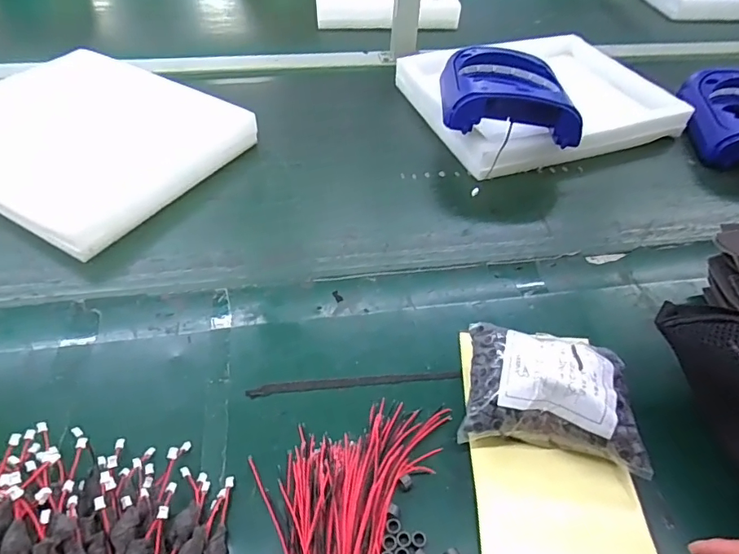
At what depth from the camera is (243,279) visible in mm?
504

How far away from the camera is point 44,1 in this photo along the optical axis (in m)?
1.094

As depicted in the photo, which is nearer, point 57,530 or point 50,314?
point 57,530

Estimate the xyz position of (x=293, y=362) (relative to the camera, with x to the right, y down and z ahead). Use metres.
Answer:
(-0.068, 0.077, 0.436)

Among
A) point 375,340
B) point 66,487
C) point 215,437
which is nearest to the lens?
point 66,487

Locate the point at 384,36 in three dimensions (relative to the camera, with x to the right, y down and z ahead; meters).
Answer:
(0.027, -0.440, 0.889)

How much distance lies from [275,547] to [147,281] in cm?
29.5

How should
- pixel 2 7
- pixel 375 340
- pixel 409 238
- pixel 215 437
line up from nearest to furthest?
pixel 215 437
pixel 375 340
pixel 409 238
pixel 2 7

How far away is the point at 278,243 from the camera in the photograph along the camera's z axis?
562 mm

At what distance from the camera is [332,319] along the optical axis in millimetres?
471

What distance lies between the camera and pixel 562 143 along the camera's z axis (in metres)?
0.596

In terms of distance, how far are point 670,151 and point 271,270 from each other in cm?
58.0

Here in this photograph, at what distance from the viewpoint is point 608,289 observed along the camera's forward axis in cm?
50.2

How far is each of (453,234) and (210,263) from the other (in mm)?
277

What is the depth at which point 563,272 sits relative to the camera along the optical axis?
20.77 inches

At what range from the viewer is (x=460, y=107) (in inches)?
23.09

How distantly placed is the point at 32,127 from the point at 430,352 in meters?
0.608

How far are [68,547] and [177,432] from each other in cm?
10.6

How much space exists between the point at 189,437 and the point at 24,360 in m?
0.174

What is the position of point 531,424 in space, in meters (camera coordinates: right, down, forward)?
(0.124, 0.113, 0.373)

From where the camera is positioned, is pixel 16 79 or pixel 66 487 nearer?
pixel 66 487

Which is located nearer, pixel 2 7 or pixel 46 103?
pixel 46 103

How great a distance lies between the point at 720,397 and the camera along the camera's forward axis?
35.9cm
